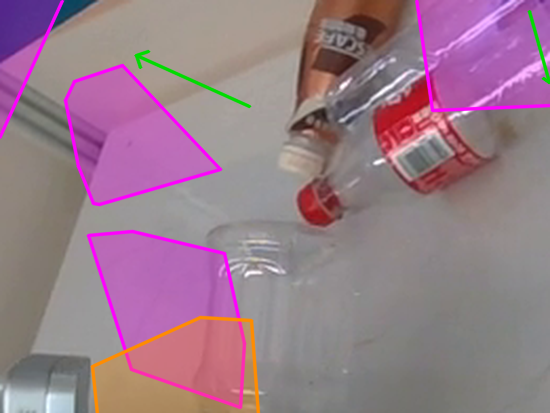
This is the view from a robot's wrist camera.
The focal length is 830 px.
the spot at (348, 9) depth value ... 59.6cm
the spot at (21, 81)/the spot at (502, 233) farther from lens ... The spot at (21, 81)
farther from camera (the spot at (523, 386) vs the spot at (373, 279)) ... The spot at (373, 279)
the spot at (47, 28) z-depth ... 82.5cm
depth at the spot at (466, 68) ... 48.0cm
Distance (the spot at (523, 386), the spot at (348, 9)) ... 30.7cm
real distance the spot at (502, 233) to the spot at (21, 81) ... 62.5cm
